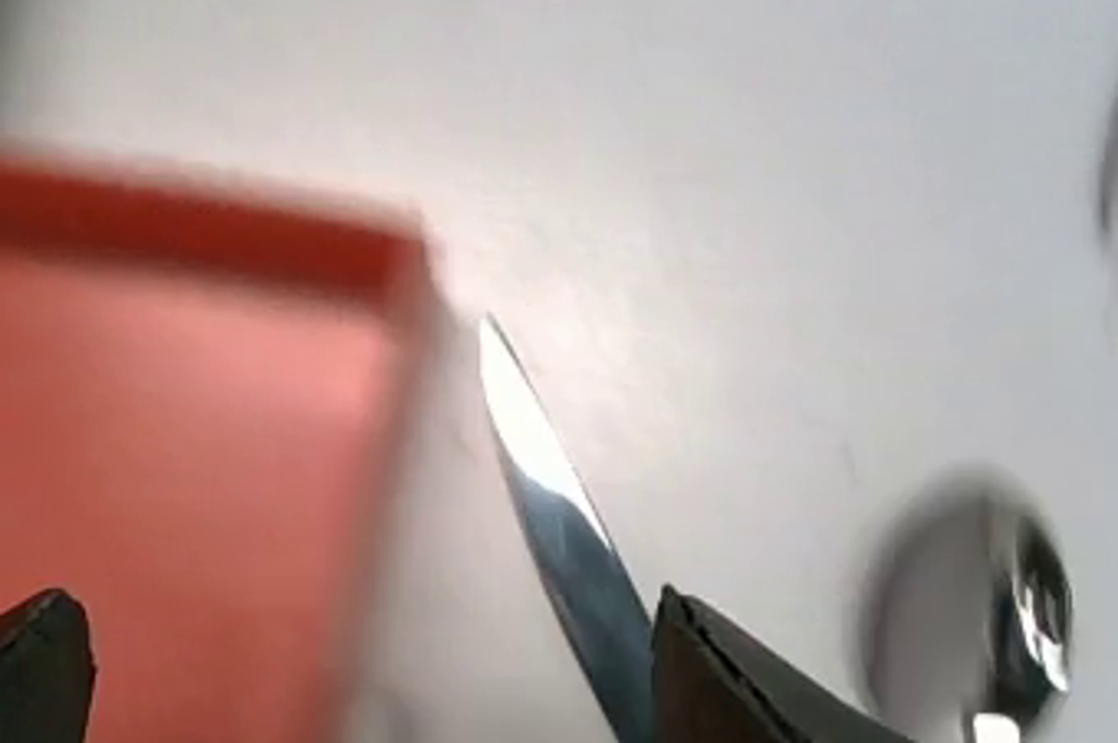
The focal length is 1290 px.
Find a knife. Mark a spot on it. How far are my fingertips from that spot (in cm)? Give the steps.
Where the fingertips would meet: at (367, 626), depth ~ 14.9 cm
Knife: at (606, 626), depth ~ 27.0 cm
Forward = object depth - fingertip depth = 27.0 - 14.9 = 12.1 cm
Right of the fingertips ~ 4.5 cm
Down from the fingertips ~ 1.3 cm
Total distance = sqrt(forward**2 + right**2 + down**2) = sqrt(12.1**2 + 4.5**2 + 1.3**2) = 13.0 cm
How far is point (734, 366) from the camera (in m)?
0.271
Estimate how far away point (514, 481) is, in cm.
27.3
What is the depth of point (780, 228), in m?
0.272
